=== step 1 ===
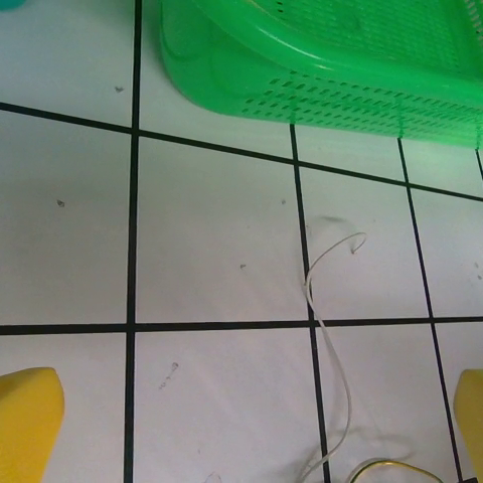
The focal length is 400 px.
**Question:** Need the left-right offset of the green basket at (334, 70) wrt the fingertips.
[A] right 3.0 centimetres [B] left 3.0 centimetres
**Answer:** [A]

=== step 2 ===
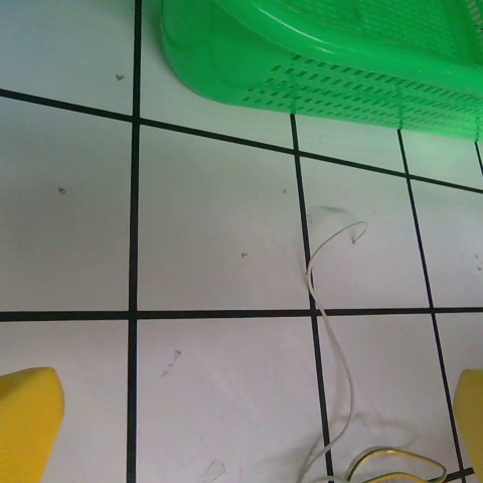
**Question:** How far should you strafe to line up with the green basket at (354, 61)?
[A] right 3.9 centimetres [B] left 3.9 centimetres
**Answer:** [A]

